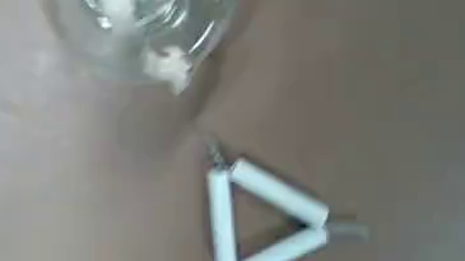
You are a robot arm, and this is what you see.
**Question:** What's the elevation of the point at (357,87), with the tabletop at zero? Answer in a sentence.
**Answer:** Relative to the tabletop, the height of the point at (357,87) is 0mm.

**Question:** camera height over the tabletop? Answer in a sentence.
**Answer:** The camera is 247mm above the tabletop.

